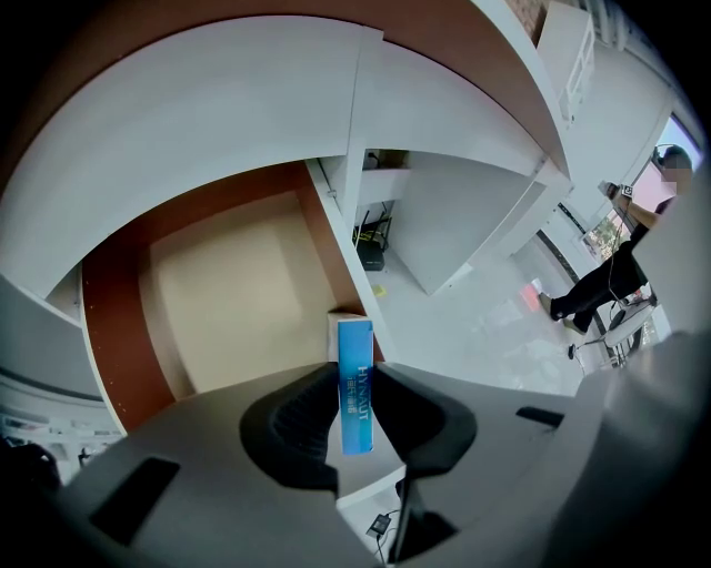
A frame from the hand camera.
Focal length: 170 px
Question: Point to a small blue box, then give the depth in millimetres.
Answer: (x=353, y=343), 107mm

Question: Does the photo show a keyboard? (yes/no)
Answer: No

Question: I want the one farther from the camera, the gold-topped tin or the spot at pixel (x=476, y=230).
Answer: This image doesn't seem to have a gold-topped tin in it.

